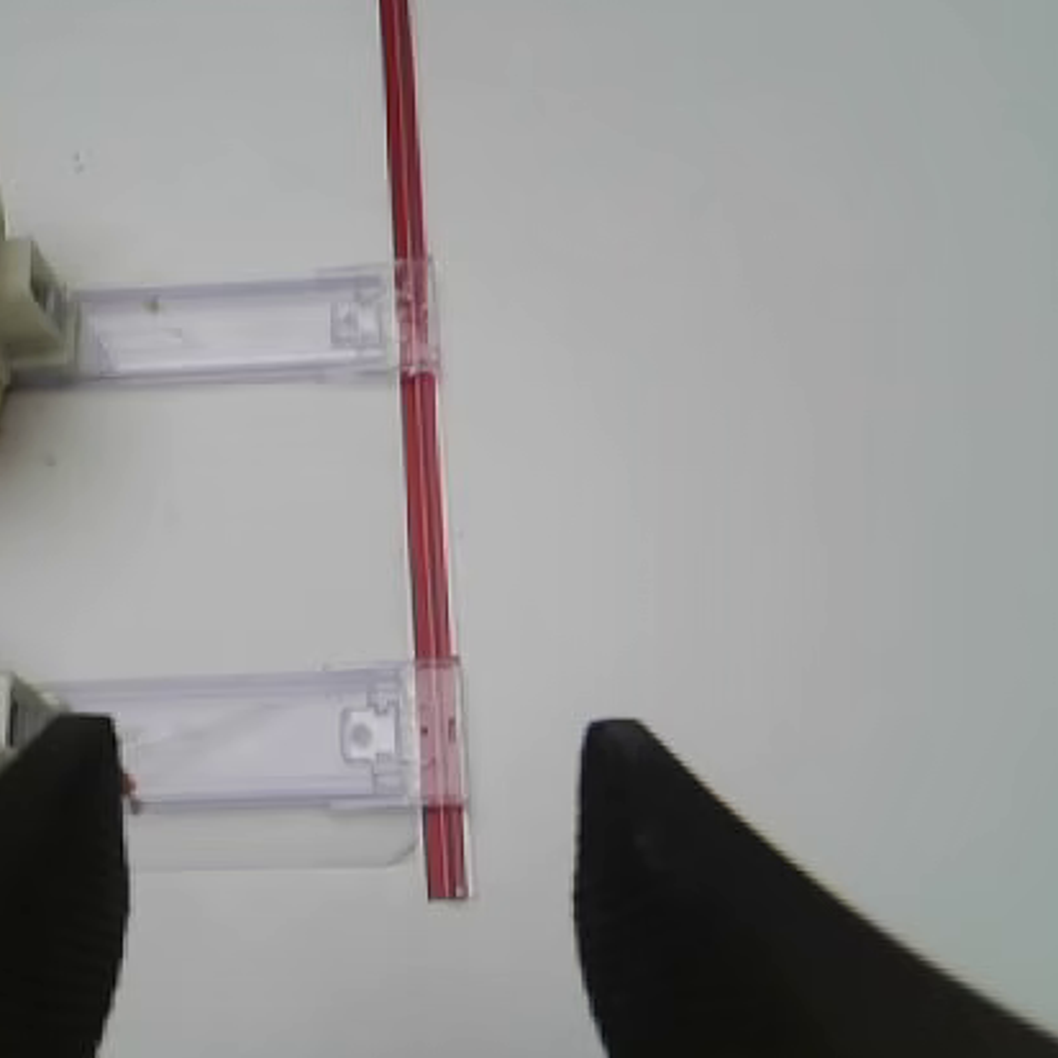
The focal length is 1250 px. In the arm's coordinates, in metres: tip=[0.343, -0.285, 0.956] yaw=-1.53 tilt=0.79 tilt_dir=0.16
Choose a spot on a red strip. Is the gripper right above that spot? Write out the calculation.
Red strip: pixel (423, 454)
Going straight down, the gripper lands at: (442, 932)
Gap right in the image ~ -0.003 m
Gap up in the image ~ 0.130 m
Image right, in the arm's axes = (cos(yaw), sin(yaw)) = (cos(-1.53), sin(-1.53)) = (0.041, -0.999)
Image up, in the arm's axes = (-sin(yaw), cos(yaw)) = (0.999, 0.041)
Move = gap right * image right + gap up * image up = -0.003 * (0.041, -0.999) + 0.130 * (0.999, 0.041) = (0.130, 0.008) m
Target = tip + move = (0.343, -0.285) + (0.130, 0.008) = (0.473, -0.277) m
Length of the move = sqrt(0.130**2 + 0.008**2) = 0.130 m
Lined up (within 0.02 m)? 0.130 >= 0.02, so no
